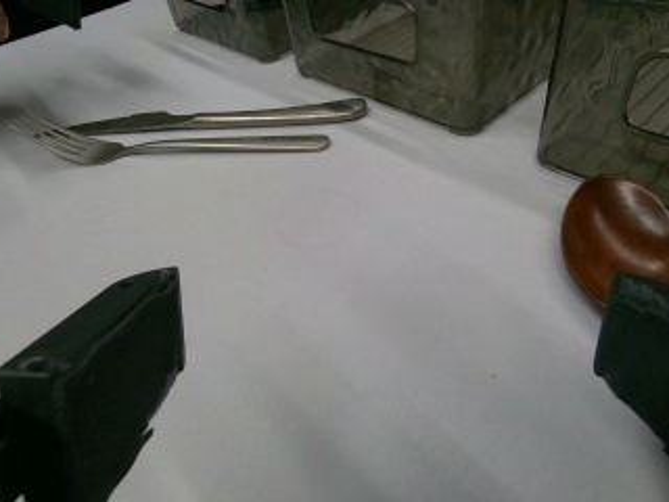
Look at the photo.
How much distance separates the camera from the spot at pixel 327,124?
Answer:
27.0 cm
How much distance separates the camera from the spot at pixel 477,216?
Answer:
19.7 cm
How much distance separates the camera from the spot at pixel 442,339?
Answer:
15.9 cm
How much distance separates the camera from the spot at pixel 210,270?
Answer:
20.2 cm
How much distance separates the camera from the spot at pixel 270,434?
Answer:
14.6 cm
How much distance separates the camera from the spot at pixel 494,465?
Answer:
12.8 cm
